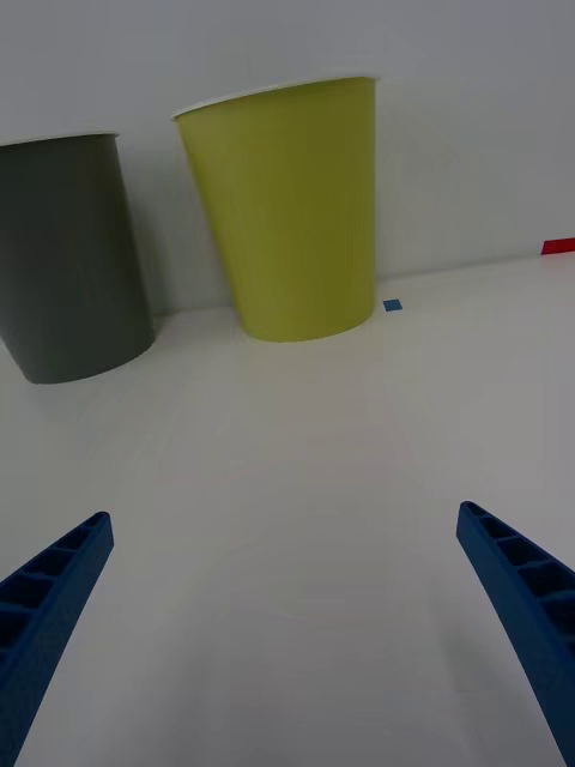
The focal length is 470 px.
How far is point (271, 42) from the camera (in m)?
0.512
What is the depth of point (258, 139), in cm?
39.9
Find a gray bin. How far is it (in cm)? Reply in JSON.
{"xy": [71, 281], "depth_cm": 46.2}
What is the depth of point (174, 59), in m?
0.519
